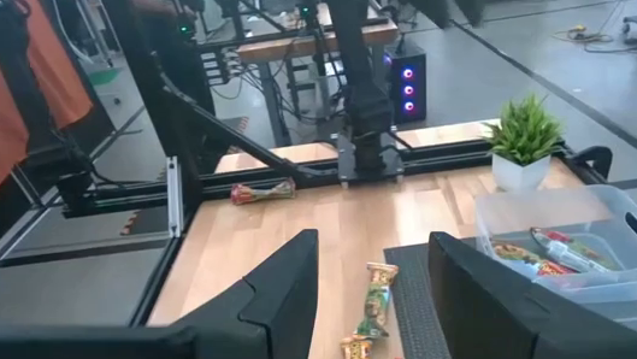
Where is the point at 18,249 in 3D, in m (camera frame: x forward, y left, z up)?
(2.220, 1.664, -0.393)

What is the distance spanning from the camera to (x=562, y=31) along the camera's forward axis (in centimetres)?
391.1

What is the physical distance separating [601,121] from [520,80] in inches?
32.80

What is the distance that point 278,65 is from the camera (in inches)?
75.07

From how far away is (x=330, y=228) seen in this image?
0.657m

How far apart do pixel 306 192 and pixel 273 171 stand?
82 mm

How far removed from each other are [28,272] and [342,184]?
6.684 ft

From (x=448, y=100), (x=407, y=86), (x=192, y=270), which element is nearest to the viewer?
(x=192, y=270)

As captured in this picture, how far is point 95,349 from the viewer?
36mm

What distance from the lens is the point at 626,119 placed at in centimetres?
230.3

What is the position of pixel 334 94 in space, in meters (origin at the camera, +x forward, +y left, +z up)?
(2.654, -0.109, 0.578)

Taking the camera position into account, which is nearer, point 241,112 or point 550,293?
point 550,293

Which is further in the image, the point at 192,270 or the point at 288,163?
the point at 288,163

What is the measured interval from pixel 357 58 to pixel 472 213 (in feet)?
1.081

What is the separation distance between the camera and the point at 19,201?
248.0 cm

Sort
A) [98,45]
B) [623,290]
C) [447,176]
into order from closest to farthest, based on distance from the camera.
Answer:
[623,290], [447,176], [98,45]

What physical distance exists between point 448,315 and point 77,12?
4.500 metres

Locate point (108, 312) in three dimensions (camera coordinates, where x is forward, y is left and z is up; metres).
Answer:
(1.682, 0.891, -0.567)

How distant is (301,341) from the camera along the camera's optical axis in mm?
83

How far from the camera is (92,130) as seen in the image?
3.239 metres

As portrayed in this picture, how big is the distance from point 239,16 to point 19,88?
5.279 feet

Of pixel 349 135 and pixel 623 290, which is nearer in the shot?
pixel 623 290

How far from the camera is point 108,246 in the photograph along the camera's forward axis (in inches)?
81.77
